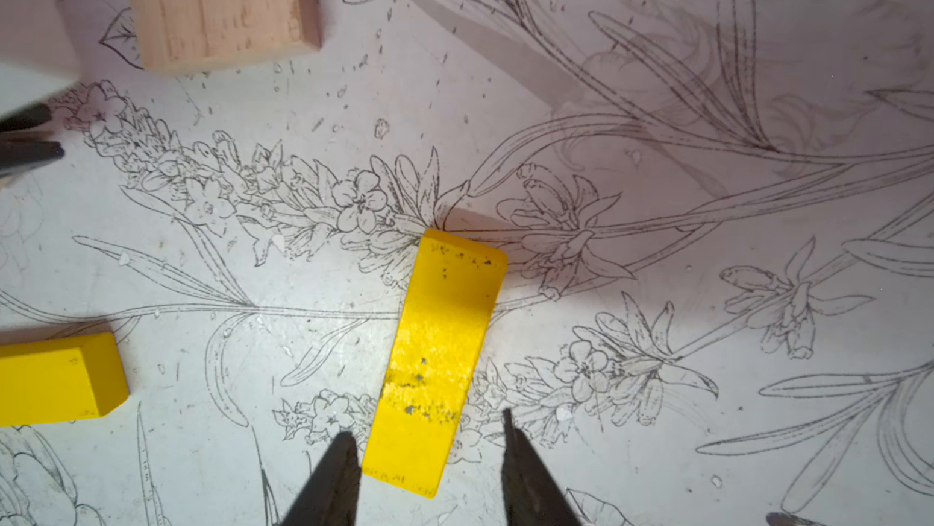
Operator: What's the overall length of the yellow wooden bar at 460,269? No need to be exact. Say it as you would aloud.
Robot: nine centimetres
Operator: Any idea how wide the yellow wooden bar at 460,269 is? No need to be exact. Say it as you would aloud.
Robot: three centimetres
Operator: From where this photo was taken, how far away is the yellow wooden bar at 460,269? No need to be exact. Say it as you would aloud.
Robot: fourteen centimetres
